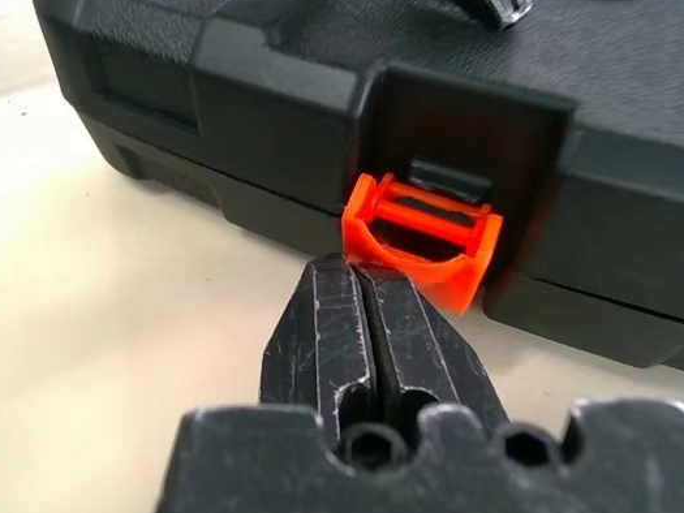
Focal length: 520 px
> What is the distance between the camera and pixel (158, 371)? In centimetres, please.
12.7
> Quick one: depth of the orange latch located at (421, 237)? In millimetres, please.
112
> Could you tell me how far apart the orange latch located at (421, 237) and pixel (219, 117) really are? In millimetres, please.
52
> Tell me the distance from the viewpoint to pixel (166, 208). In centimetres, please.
16.0
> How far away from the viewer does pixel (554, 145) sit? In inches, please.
3.8
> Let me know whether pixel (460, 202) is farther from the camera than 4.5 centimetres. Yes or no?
Yes.
